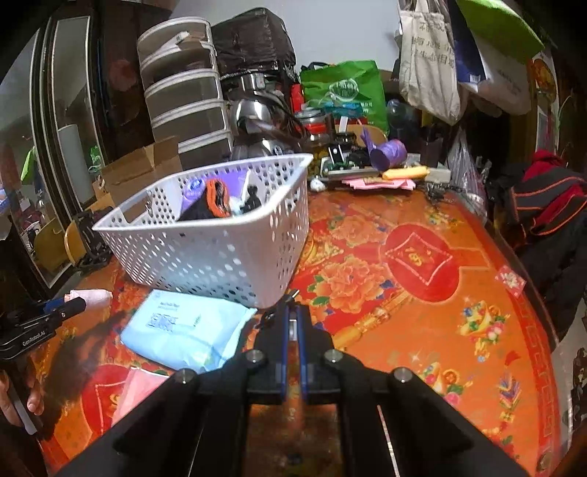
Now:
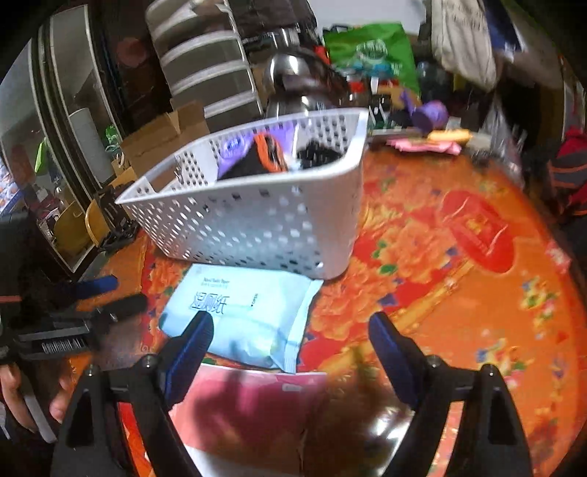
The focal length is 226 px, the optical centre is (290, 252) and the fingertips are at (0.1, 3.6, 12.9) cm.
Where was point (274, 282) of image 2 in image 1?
[214, 308]
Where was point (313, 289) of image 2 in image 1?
[247, 315]
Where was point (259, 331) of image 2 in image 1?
[198, 347]
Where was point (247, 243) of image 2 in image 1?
[194, 274]
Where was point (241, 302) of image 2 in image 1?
[186, 322]
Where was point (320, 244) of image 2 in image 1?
[250, 278]
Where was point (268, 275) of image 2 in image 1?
[210, 302]
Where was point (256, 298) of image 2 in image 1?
[198, 320]
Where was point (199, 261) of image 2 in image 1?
[159, 287]
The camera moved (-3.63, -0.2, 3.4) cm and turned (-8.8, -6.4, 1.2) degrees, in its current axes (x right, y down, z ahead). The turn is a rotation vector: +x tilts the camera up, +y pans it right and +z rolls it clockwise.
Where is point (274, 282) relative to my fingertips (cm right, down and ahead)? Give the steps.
Match in image 1: (214, 308)
Lens distortion: too large to triangulate
Depth by eye ≈ 18.9 cm
Right of the camera = (x - centre x) · depth / focal length = (274 - 290) · 18.9 / 226 = -1.3 cm
Down from the camera = (y - centre y) · depth / focal length = (282 - 252) · 18.9 / 226 = 2.5 cm
Offset = (right, down, depth) - fingertips = (-1.3, 2.5, 18.9) - (0.1, 3.6, 12.9) = (-1.4, -1.1, 6.0) cm
Would closing now pinch that exact spot? no
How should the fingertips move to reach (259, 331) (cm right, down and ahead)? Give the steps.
Match in image 1: (198, 347)
Lens distortion: too large to triangulate
Depth by eye ≈ 16.0 cm
Right of the camera ≈ -2.3 cm
Down from the camera ≈ 5.9 cm
Offset = (right, down, depth) - fingertips = (-2.3, 5.9, 16.0) - (0.1, 3.6, 12.9) = (-2.4, 2.3, 3.1) cm
Would closing now pinch that exact spot? no
